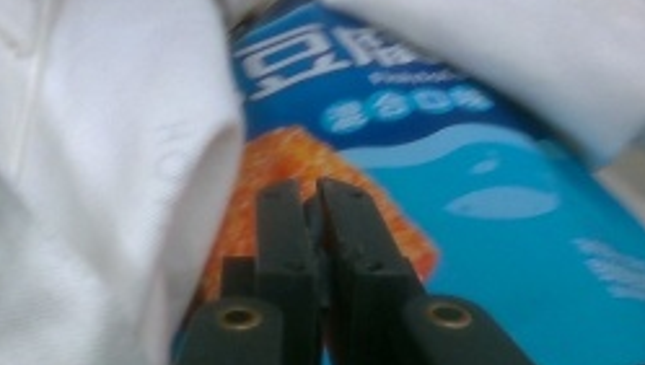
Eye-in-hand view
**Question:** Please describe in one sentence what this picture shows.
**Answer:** The picture shows a black gripper in front of a blue printed food packet with an orange food image, with white, cloth-like material on both sides.

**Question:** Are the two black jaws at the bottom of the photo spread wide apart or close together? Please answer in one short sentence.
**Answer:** The two black jaws are close together.

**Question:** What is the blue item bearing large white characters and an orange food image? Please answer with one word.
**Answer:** Packet

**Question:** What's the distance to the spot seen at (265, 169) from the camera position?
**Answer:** 17.1cm

